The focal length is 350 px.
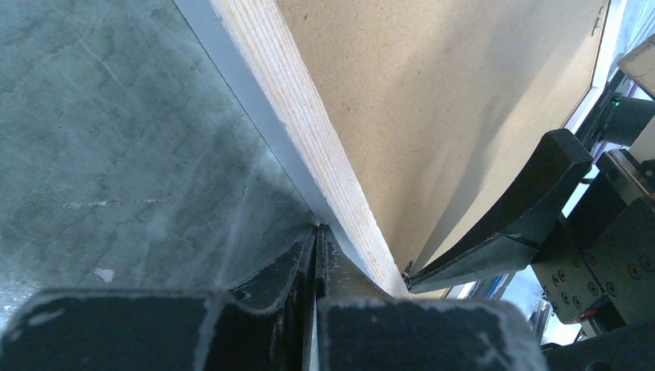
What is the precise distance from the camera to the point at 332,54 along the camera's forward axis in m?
0.117

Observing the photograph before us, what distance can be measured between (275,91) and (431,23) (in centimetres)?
9.0

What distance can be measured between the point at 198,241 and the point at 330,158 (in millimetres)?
52

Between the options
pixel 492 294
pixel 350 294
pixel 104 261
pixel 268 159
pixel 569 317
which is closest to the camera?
pixel 350 294

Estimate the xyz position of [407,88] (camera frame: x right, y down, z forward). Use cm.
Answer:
(3.5, -4.3, 15.3)

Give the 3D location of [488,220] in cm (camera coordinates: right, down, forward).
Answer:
(8.6, 1.9, 18.4)

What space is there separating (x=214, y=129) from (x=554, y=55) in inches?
10.51

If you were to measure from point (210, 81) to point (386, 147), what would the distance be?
0.087 metres

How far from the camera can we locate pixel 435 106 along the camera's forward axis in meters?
0.176

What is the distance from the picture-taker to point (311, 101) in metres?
0.102

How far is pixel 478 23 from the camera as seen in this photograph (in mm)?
172

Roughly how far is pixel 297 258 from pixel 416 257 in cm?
14.3

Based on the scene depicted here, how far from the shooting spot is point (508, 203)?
17.7cm

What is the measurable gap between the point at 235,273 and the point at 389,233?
0.091 metres

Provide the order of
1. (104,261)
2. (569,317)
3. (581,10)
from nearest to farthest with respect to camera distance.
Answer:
(104,261) < (569,317) < (581,10)

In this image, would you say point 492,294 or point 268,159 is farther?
point 492,294

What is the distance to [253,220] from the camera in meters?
0.129

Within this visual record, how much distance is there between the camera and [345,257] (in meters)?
0.103

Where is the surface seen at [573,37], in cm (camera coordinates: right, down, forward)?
(19.3, -11.6, 26.8)

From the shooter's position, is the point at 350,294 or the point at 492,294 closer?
the point at 350,294

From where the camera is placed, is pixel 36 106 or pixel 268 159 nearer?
pixel 36 106

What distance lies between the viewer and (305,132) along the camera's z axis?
10.5cm

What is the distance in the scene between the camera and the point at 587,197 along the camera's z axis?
6.51 inches
